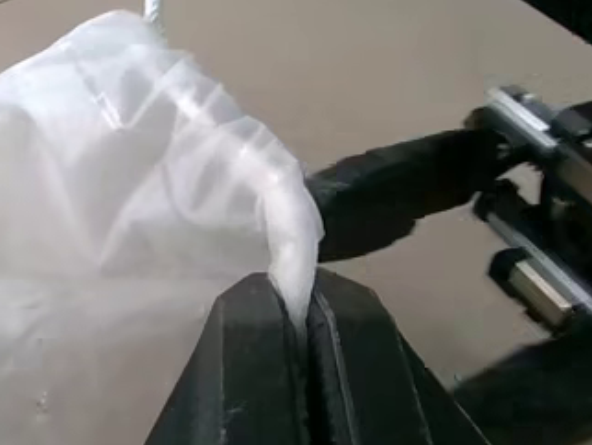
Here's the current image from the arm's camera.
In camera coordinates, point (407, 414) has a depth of 6.7 centimetres.
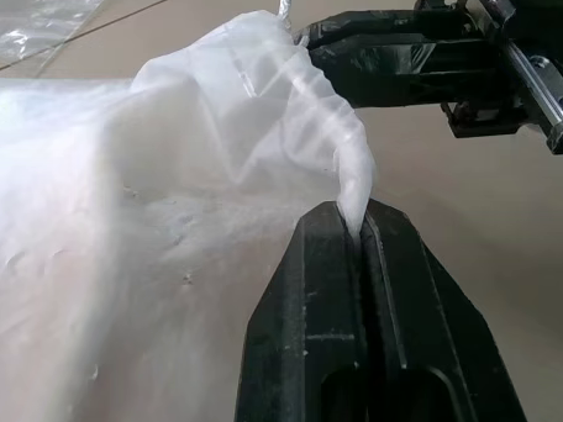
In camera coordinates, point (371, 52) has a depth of 15.0 centimetres.
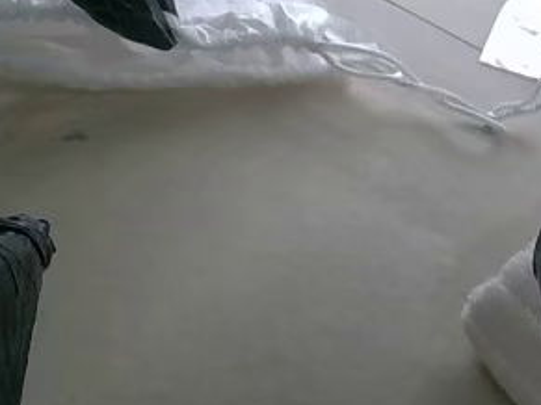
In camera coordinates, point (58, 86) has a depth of 28.2 centimetres.
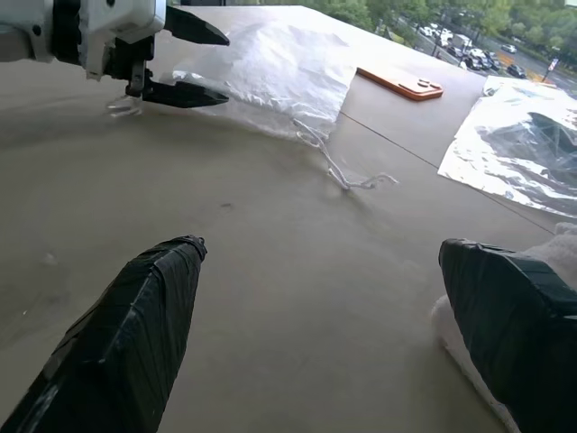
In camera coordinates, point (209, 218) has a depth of 23.7 centimetres.
